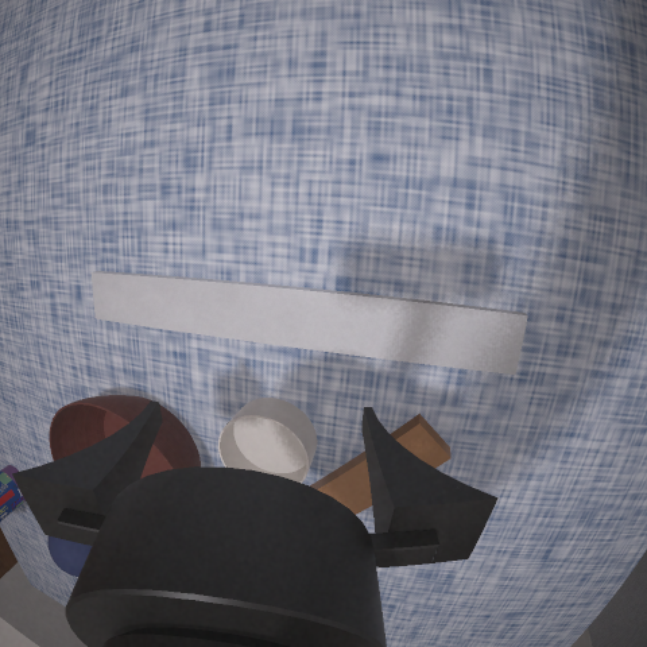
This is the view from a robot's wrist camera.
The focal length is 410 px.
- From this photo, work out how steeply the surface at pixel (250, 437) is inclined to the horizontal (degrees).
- Approximately 0 deg.
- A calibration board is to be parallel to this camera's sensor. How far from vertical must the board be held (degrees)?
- Approximately 70 deg.
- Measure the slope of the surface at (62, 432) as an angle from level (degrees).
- Approximately 76 deg.
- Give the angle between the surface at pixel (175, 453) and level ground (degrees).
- Approximately 76 deg.
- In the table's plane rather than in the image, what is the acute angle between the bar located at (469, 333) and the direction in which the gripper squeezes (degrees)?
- Approximately 2 deg.
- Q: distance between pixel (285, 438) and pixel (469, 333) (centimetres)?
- Approximately 12.7 cm.
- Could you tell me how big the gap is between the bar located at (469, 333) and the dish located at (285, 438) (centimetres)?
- Approximately 3.7 cm.
